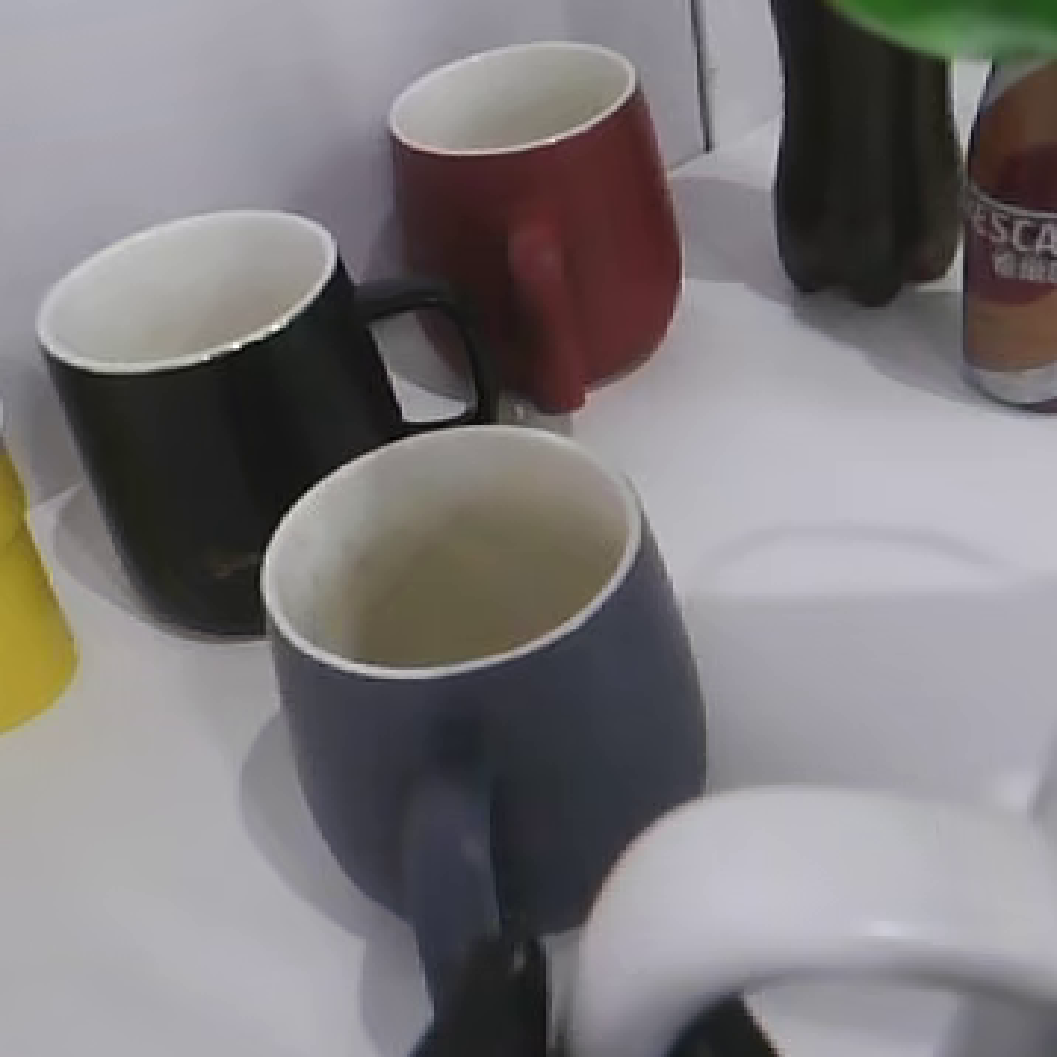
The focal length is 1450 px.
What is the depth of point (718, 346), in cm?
47.8
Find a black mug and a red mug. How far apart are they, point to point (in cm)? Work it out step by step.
Black mug: pixel (205, 400), depth ≈ 36.3 cm
Red mug: pixel (541, 208), depth ≈ 42.9 cm
Difference in the image plane ≈ 10.8 cm
Depth difference = 42.9 − 36.3 = 6.6 cm
Total distance = √(difference in the image plane² + depth difference²) = √(10.8² + 6.6²) = 12.7 cm
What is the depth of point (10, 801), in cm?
37.8
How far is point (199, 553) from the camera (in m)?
0.392
